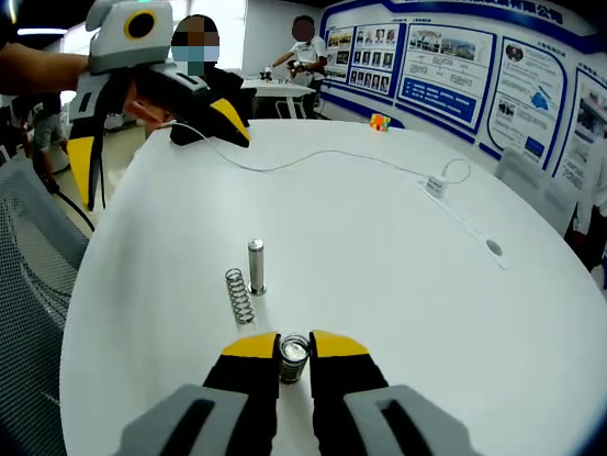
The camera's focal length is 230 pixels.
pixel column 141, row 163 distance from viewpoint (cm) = 38
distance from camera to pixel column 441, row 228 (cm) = 32
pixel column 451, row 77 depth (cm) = 157
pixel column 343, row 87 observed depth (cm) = 332
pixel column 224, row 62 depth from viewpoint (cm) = 334
